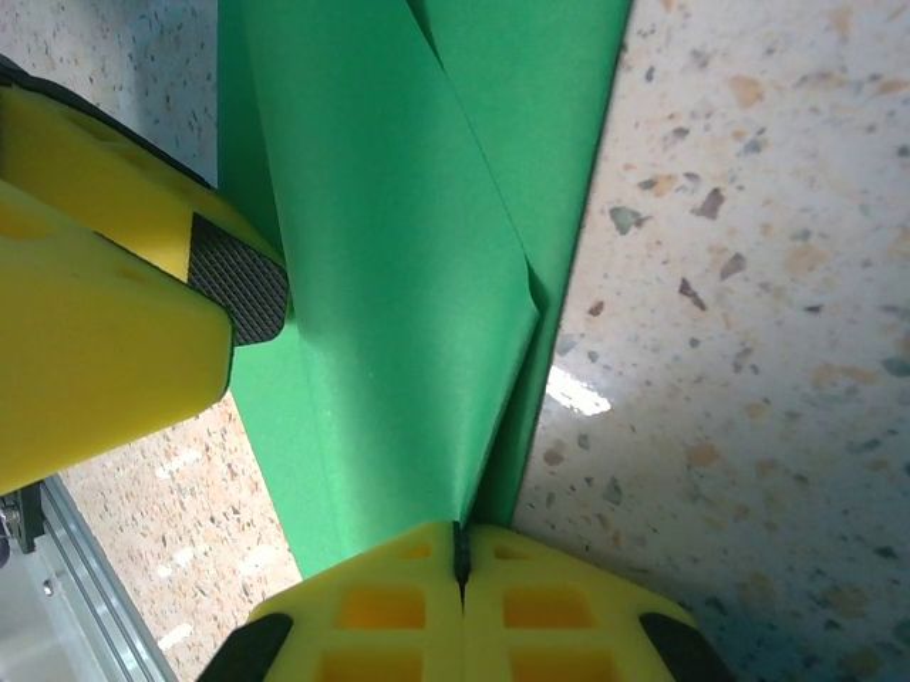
How far ahead of your fingertips is the green sheet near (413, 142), counting only the way the gripper faces? (Unit: meters) Roughly is fine.

Looks like 0.02 metres.

up or down, tool frame, gripper line to the green sheet, how far
(Unit: meters) Roughly is fine.

Go 0.06 metres up.

